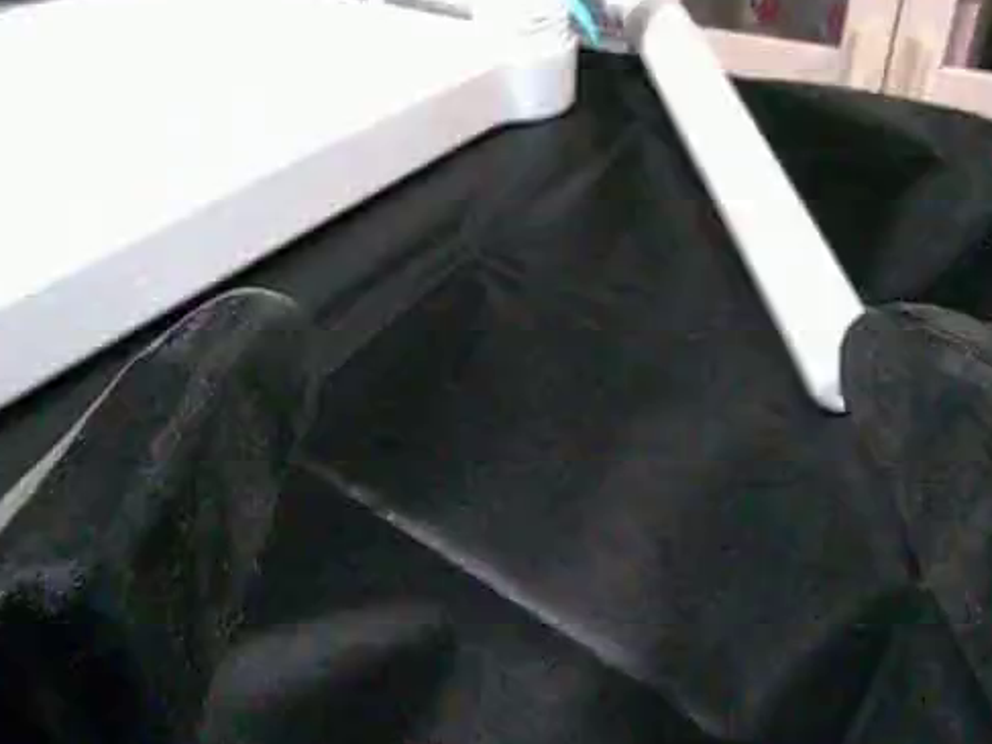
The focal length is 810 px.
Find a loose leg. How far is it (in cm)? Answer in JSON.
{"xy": [738, 192], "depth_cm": 32.1}
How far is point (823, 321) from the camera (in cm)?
25.8
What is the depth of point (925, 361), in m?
0.08
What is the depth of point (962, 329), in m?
0.08
